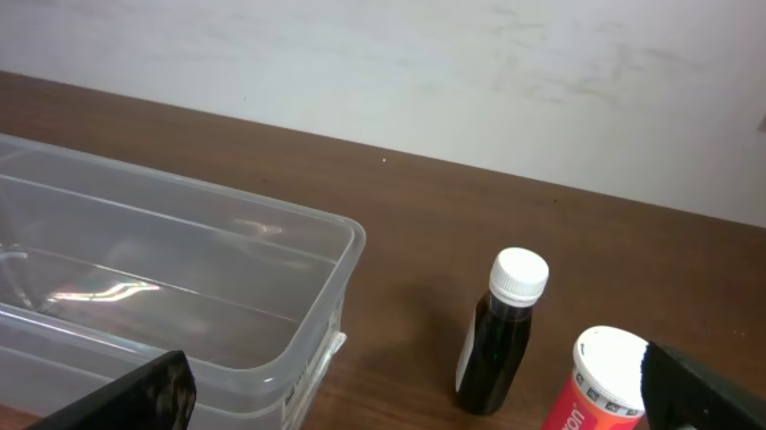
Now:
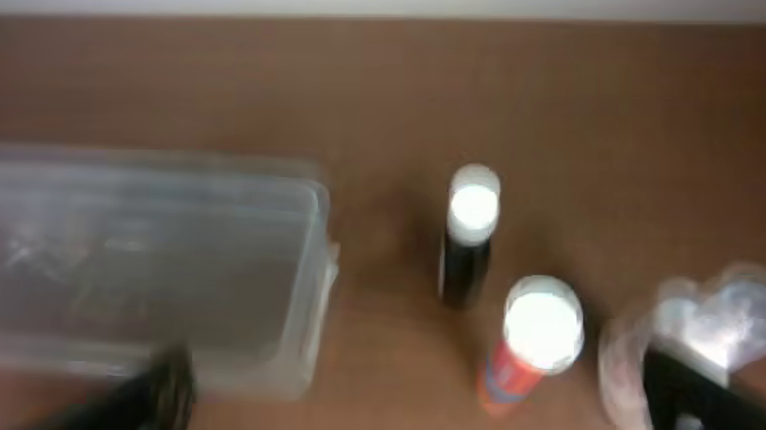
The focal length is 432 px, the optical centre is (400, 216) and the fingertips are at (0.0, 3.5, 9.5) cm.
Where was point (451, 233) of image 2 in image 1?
[493, 290]
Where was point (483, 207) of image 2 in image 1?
[532, 266]
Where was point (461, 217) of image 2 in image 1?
[508, 270]
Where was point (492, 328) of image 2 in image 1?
out of view
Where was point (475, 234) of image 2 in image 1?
[523, 291]
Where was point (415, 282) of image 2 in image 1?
[426, 380]
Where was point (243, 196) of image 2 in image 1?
[273, 227]
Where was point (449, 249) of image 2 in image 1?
[486, 317]
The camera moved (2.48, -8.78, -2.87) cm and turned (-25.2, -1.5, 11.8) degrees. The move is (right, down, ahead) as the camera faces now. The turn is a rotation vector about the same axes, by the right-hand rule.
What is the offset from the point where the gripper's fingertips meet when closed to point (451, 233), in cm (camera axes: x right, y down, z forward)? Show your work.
Match in image 1: (493, 290)
Lens distortion: small
Corrected for the turn = (493, 290) rotated by (25.2, 1.5, -11.8) degrees = (502, 74)
Parallax in y = 74 - 233 = -159 px
Pixels from centre = 74 - 216 = -142 px
Depth = (focal length * move down - pixels from centre * move ahead) / parallax = (432 * (-8.78) - (-142) * (-2.87)) / (-159) = (-3792.96 - 407.54) / (-159) = -4200.5 / (-159) = 26.4 cm
Right of the camera = (x - centre x) * depth / focal length = (451 - 400) * 26.4 / 432 = 3.1 cm
Down from the camera = (y - centre y) * depth / focal length = (233 - 216) * 26.4 / 432 = 1.0 cm
From the fingertips = (right, down, depth) - fingertips = (3.1, 1.0, 26.4) - (0.0, 3.5, 9.5) = (3.1, -2.5, 16.9) cm
Between the fingers? no
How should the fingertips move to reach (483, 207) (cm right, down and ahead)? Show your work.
Match in image 1: (532, 266)
Lens distortion: small
Corrected for the turn = (532, 266) rotated by (25.2, 1.5, -11.8) degrees = (541, 39)
Parallax in y = 39 - 207 = -168 px
Pixels from centre = 39 - 216 = -177 px
Depth = (focal length * move down - pixels from centre * move ahead) / parallax = (432 * (-8.78) - (-177) * (-2.87)) / (-168) = (-3792.96 - 507.99) / (-168) = -4300.95 / (-168) = 25.6 cm
Right of the camera = (x - centre x) * depth / focal length = (483 - 400) * 25.6 / 432 = 4.9 cm
Down from the camera = (y - centre y) * depth / focal length = (207 - 216) * 25.6 / 432 = -0.5 cm
From the fingertips = (right, down, depth) - fingertips = (4.9, -0.5, 25.6) - (0.0, 3.5, 9.5) = (4.9, -4.0, 16.1) cm
Between the fingers? no
